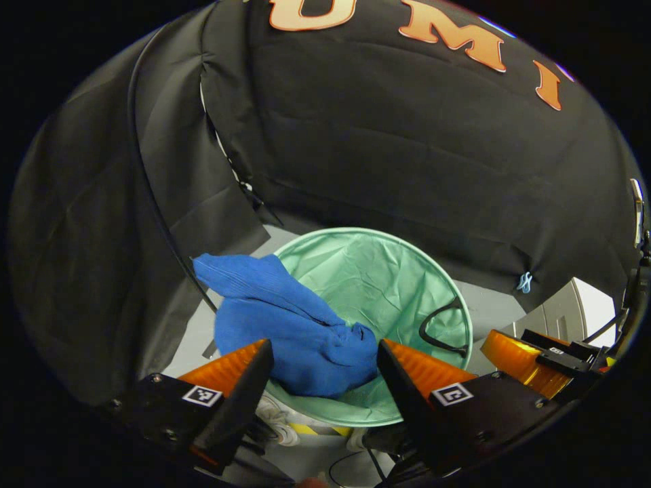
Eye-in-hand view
[INFO] distance camera to point (407, 253): 0.447 m.
[INFO] distance camera to point (392, 101): 0.486 m.
[INFO] distance camera to point (192, 144): 0.575 m.
